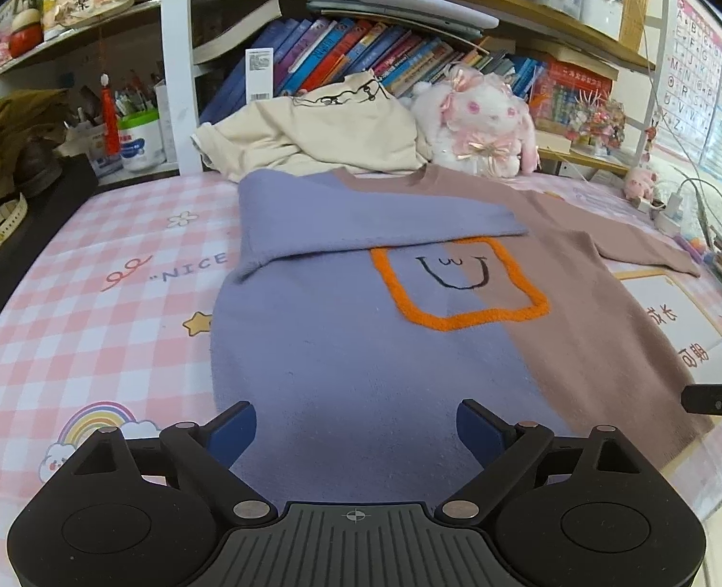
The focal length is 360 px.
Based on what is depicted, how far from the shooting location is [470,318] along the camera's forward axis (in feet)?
0.848

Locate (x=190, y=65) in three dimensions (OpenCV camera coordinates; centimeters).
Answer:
(-23.8, -33.0, 38.8)

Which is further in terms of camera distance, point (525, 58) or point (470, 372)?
point (525, 58)

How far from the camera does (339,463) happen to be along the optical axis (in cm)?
16.7

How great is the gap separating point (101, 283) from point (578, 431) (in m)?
0.414

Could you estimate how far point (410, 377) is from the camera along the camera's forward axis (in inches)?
8.37

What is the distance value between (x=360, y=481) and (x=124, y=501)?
0.429 feet

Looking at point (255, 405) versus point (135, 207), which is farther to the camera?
point (135, 207)

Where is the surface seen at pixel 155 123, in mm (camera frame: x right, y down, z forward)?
(-345, -295, 484)

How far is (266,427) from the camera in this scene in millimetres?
179

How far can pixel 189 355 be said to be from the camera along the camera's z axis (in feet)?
0.738

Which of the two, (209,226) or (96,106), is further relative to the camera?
(96,106)

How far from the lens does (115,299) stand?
0.870 feet

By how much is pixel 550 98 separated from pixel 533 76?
0.059 meters

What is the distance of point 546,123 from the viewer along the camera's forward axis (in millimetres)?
615

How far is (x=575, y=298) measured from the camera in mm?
289

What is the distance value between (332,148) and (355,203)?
148 millimetres

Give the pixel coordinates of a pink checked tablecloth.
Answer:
(46, 314)
